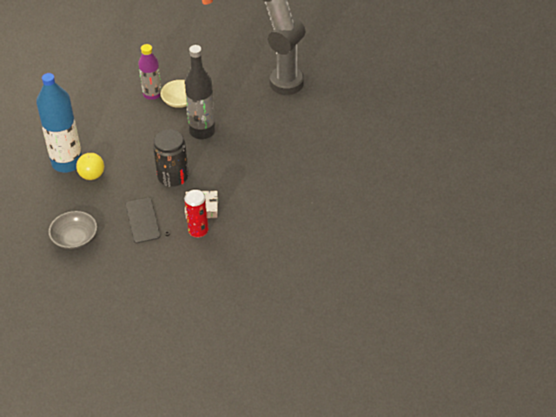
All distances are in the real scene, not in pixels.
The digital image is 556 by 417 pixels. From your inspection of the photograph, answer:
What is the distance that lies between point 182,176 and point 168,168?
6.1 cm

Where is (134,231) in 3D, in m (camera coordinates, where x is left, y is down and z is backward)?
(0.378, 0.061, -2.761)

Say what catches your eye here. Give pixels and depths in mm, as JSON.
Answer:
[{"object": "bottle", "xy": [149, 74], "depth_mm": 3037}]

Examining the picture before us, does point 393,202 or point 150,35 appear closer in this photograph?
point 393,202

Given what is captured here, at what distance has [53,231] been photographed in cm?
274.7

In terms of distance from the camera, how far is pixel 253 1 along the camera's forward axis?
341.9 cm

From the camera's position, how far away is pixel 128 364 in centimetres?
249.7

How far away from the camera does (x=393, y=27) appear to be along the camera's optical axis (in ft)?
10.909

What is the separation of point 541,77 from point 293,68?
2.477ft

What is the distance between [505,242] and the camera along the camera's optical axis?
273.6 centimetres

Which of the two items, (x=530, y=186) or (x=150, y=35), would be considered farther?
(x=150, y=35)

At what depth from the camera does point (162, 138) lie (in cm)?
279.6

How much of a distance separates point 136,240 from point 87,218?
5.88 inches

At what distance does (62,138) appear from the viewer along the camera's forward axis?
2.820 meters

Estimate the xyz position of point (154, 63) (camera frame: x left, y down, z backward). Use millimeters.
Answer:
(356, -416, -3023)

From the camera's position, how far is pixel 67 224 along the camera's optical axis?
2777 millimetres

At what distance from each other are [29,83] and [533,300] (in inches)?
63.33

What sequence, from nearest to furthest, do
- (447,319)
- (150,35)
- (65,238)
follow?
(447,319)
(65,238)
(150,35)
